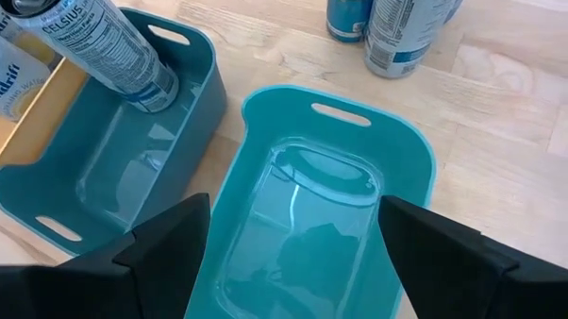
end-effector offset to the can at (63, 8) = Left: 139 mm / up: 73 mm / forward: 114 mm
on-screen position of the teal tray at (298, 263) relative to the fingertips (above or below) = Below
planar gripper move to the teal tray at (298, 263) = Right: 17 mm / down: 131 mm
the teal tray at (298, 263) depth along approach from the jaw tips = 121 mm
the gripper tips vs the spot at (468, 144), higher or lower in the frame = Lower
